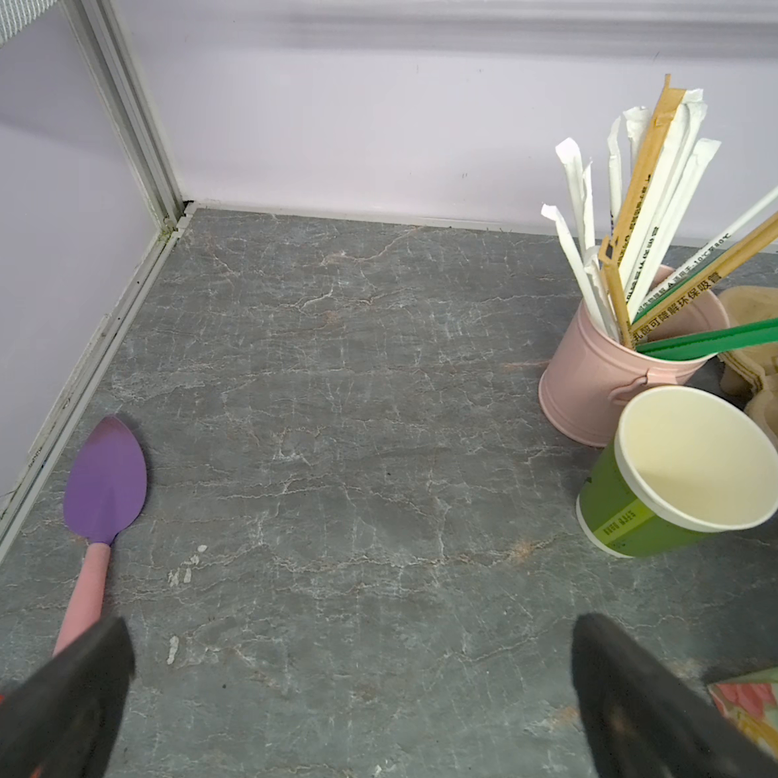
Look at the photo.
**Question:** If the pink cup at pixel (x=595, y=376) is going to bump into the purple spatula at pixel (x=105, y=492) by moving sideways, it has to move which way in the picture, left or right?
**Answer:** left

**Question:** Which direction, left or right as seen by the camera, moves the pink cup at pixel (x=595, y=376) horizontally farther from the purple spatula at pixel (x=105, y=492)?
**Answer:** right

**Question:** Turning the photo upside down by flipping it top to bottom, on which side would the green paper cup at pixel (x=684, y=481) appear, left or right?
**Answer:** right

